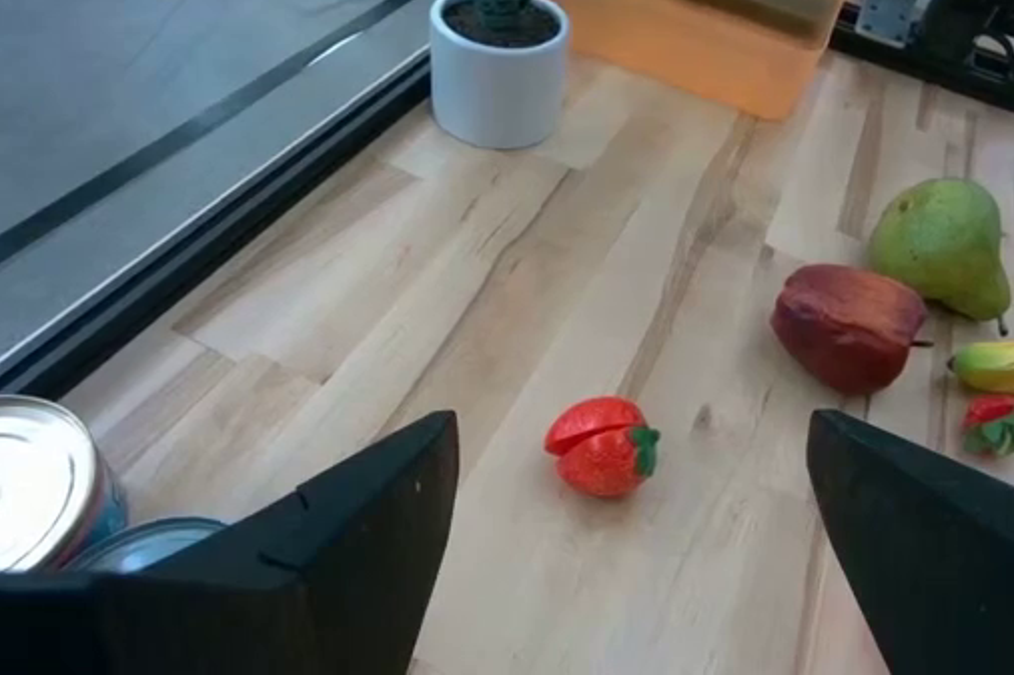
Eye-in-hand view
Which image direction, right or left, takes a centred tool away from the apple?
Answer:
left
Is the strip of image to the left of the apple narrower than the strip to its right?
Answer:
no
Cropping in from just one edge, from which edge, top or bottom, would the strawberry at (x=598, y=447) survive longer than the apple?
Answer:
top
